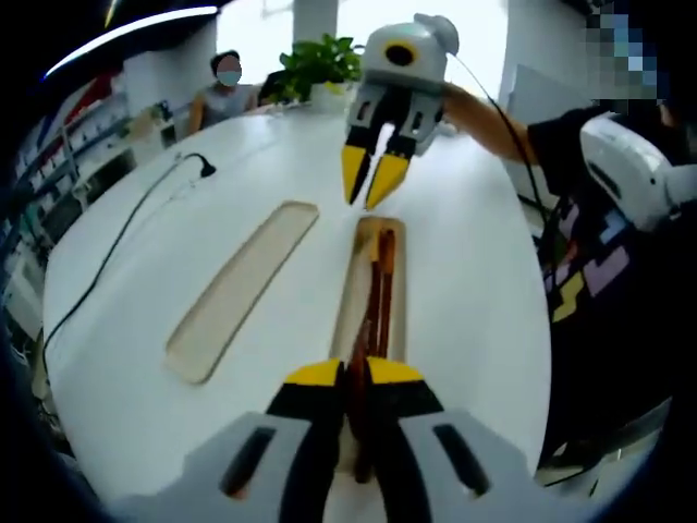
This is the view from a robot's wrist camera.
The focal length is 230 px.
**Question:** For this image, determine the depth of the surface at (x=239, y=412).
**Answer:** ~119 mm

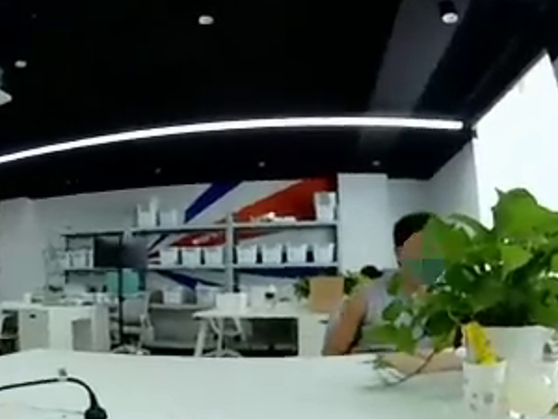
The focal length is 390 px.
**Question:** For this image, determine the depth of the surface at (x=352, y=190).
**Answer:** ~5313 mm

